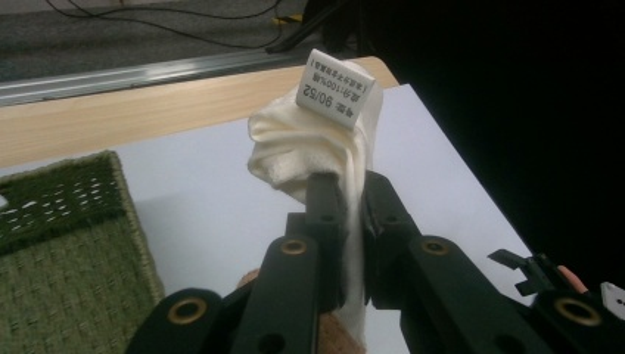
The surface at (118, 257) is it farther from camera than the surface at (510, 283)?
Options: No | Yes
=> No
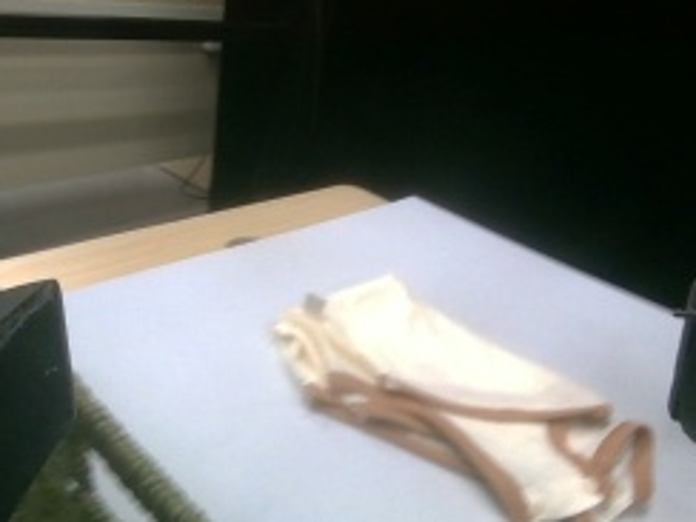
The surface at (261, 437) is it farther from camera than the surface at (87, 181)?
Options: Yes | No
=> No
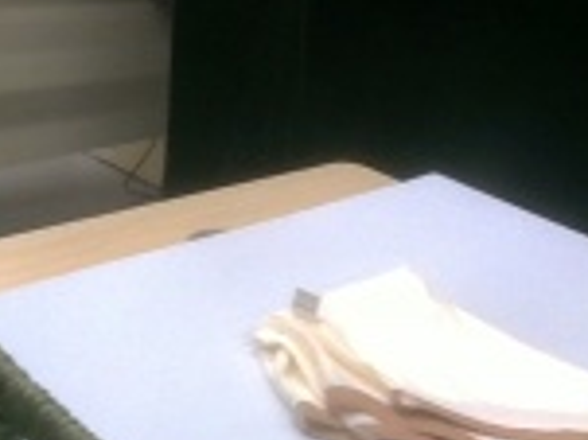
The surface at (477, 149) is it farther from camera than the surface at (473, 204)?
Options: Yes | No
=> Yes
